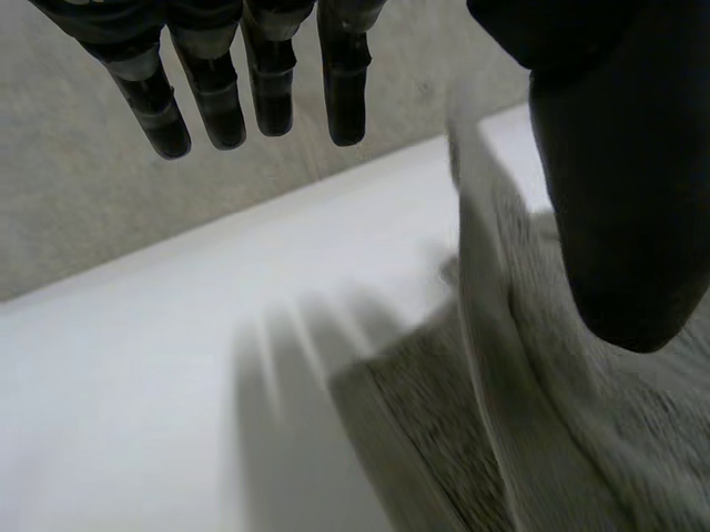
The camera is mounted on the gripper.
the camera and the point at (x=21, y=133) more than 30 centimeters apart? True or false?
True
